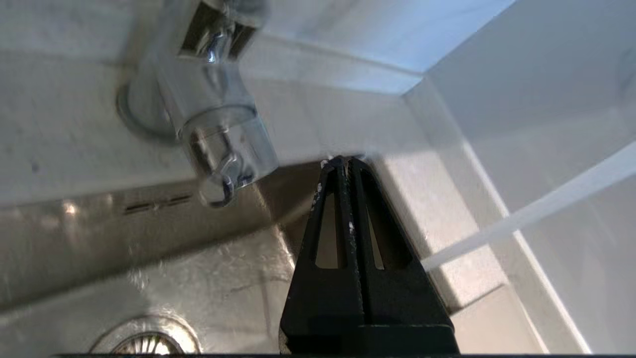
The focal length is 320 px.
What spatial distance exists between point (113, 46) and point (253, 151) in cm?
14.8

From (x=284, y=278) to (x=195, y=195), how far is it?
0.257 meters

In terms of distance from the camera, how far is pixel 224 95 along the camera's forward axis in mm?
186

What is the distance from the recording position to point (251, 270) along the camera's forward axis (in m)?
0.470

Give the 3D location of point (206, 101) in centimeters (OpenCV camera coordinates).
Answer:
(-6.3, -4.6, 18.2)

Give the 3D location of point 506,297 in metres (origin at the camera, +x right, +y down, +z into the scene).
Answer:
(0.275, 0.168, 0.469)

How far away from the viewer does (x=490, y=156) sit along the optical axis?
1.556 ft

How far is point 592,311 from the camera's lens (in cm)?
42.9

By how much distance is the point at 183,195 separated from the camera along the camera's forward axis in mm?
268

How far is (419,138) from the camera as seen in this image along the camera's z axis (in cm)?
52.6

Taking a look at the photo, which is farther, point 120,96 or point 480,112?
point 480,112

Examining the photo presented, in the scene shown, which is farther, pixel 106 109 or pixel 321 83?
pixel 321 83

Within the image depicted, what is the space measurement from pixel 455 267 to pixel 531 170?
0.172 metres

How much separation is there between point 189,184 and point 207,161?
90 mm

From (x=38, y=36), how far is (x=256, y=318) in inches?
14.84

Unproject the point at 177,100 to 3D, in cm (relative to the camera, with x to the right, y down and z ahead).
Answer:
(-7.8, -4.6, 17.7)

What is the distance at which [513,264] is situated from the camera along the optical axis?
477 mm

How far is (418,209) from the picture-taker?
463mm

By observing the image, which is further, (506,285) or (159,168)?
(506,285)

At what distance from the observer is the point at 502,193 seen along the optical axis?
47.2 centimetres

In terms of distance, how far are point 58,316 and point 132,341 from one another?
74 millimetres

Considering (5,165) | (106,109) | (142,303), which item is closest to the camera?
(5,165)

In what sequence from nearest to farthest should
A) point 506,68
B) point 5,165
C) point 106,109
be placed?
point 5,165 < point 106,109 < point 506,68
